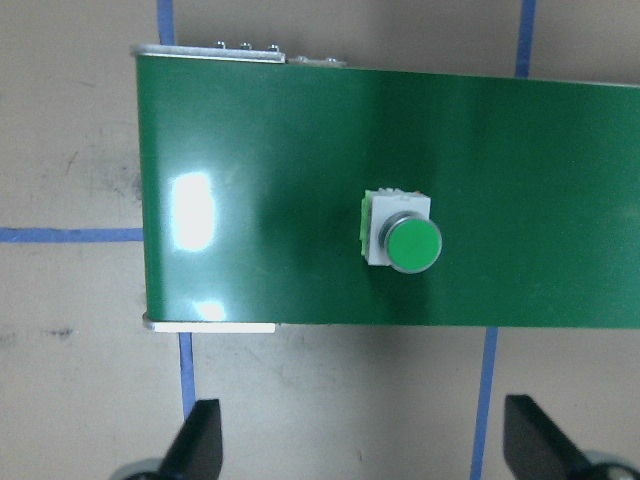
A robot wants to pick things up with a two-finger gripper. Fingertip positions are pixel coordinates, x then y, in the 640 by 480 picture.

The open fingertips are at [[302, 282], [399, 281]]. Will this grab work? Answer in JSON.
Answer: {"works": false, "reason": "slips"}

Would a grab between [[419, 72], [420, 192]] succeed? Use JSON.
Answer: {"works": false, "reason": "finger_hits_object"}

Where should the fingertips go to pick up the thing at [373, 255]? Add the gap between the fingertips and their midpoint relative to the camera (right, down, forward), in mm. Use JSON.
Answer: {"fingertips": [[346, 226], [445, 224]], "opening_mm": 55, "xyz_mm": [39, -7, 257]}

